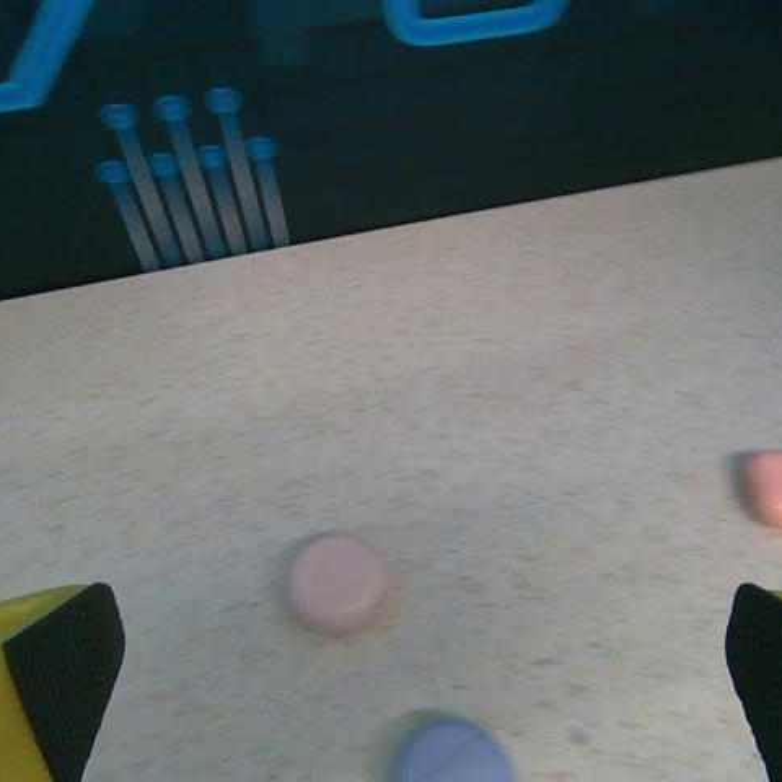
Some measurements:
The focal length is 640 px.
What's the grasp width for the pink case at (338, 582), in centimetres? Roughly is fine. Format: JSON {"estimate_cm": 5}
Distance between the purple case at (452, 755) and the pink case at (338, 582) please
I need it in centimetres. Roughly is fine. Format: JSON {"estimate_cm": 9}
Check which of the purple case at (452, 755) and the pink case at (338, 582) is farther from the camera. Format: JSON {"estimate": "pink case"}
